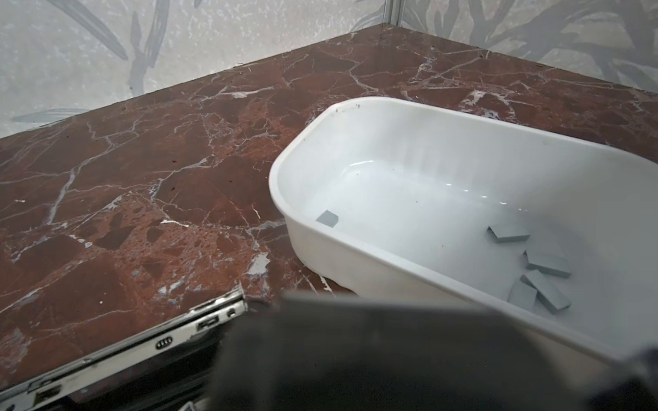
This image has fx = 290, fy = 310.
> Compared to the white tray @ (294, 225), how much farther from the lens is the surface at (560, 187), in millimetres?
~65 mm
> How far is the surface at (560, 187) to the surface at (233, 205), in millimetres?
~271 mm
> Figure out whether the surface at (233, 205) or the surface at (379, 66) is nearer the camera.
the surface at (233, 205)
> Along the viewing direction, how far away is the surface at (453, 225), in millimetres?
~254 mm
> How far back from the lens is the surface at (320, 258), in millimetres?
~193 mm
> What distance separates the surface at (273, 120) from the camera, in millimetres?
~375 mm
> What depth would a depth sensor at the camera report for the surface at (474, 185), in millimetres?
~272 mm
